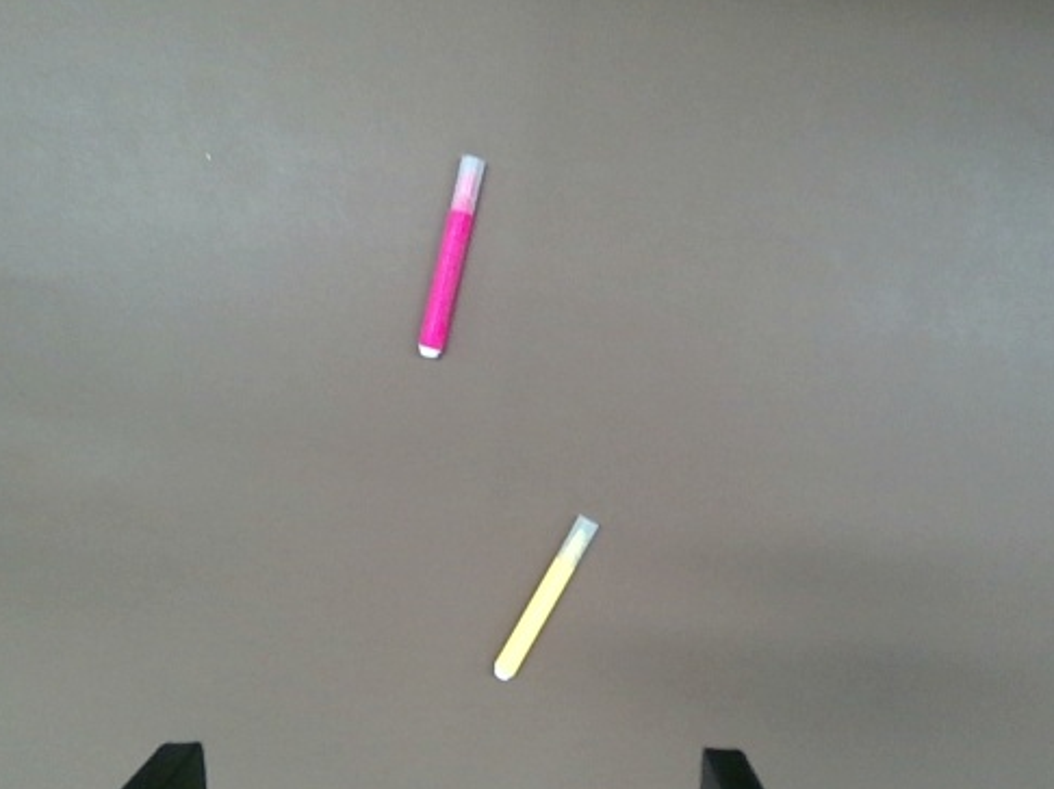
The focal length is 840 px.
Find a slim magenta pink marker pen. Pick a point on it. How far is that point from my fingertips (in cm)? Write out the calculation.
Where the fingertips would meet: pixel (462, 770), depth ≈ 16.4 cm
Slim magenta pink marker pen: pixel (471, 167), depth ≈ 55.6 cm
Forward = object depth - fingertip depth = 55.6 - 16.4 = 39.2 cm
Right of the fingertips ≈ -1.9 cm
Down from the fingertips ≈ -25.7 cm
Straight-line distance = sqrt(forward^2 + right^2 + down^2) = sqrt(39.2^2 + (-1.9)^2 + (-25.7)^2) = 46.9 cm
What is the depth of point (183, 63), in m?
0.549
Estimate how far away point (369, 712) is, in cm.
62.1
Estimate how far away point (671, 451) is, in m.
0.585
